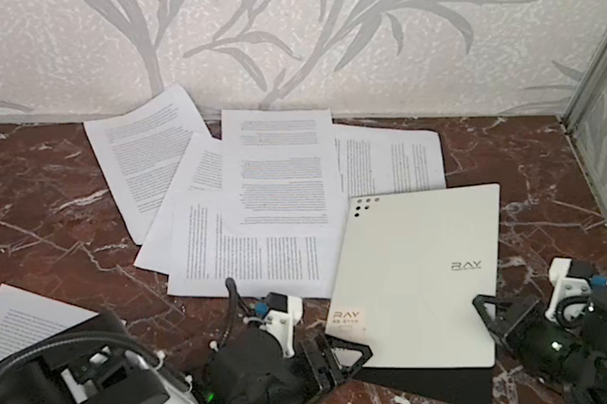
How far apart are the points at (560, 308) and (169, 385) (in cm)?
46.5
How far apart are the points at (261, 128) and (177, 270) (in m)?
0.345
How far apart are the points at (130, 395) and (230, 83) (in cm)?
79.7
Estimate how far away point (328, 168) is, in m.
1.161
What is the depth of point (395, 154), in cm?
118.7
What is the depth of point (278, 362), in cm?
70.7
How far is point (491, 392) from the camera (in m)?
0.907
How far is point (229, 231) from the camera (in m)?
1.075
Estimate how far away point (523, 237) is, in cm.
107.5
